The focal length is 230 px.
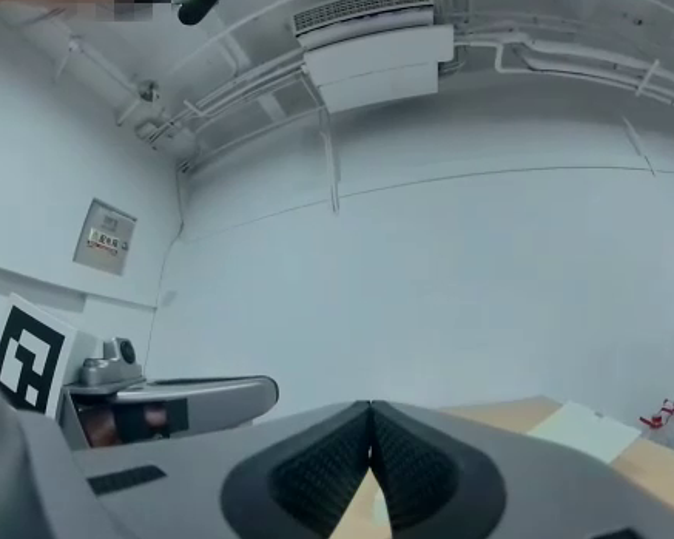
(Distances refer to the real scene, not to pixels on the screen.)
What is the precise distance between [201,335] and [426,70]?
263.9cm

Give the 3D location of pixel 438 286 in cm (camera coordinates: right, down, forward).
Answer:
(57.6, 9.4, 123.8)

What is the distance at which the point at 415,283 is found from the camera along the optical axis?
129.1 cm

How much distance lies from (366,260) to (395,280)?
0.748ft

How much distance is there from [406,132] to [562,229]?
4.382ft

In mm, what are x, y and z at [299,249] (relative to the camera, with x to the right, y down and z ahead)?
(-261, -141, 1645)

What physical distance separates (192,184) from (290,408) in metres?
2.54

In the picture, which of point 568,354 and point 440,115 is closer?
point 568,354

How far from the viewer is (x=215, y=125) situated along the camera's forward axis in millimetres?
2064

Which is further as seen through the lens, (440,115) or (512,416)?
(440,115)

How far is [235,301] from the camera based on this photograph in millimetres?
1729

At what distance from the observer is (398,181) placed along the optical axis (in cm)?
152.8

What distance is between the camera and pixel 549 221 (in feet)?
3.56

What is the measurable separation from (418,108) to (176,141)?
7.697 feet

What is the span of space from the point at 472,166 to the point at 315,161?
1215 mm

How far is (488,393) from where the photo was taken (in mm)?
976

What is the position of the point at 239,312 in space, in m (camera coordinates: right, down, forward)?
(-0.728, 0.314, 1.683)

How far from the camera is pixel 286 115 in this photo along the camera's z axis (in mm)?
2081

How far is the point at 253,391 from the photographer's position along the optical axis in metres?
0.15

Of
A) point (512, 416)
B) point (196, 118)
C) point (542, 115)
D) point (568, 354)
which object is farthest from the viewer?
point (196, 118)

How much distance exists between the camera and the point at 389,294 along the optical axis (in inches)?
52.30

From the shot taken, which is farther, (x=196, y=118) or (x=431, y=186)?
(x=196, y=118)

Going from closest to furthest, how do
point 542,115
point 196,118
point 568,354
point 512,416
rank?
point 512,416 → point 568,354 → point 542,115 → point 196,118
